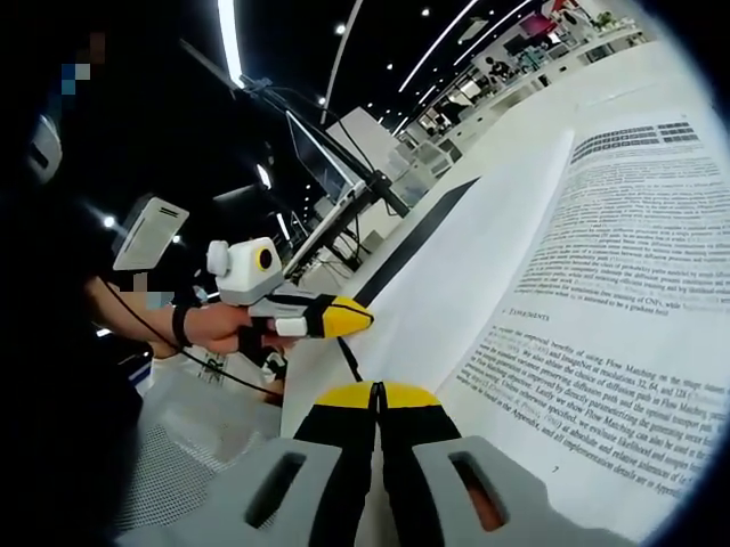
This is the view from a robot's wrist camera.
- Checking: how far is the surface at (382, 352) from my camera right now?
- 17.9 cm
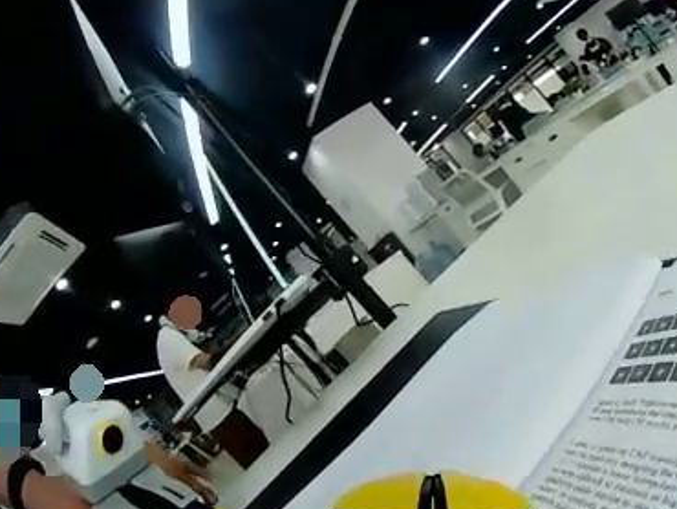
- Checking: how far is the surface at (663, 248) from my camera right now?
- 15.5 cm
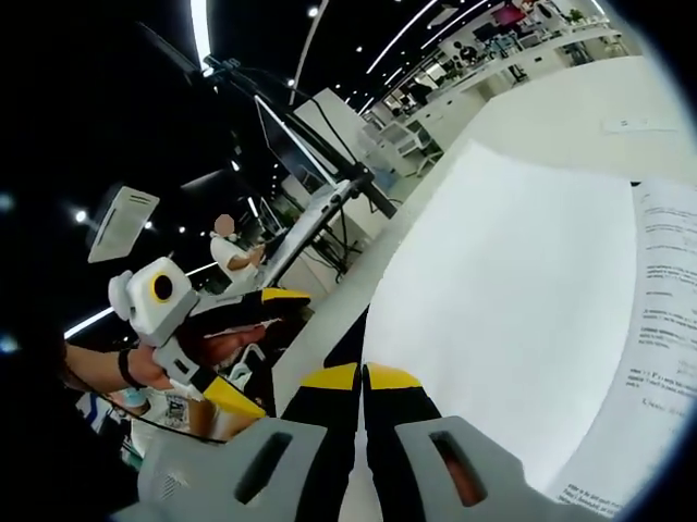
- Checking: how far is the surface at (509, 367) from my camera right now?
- 11.8 cm
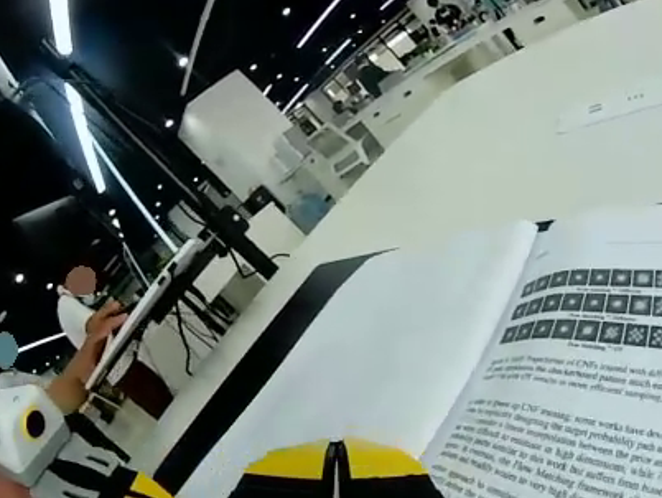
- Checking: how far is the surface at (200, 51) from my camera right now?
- 368.3 cm
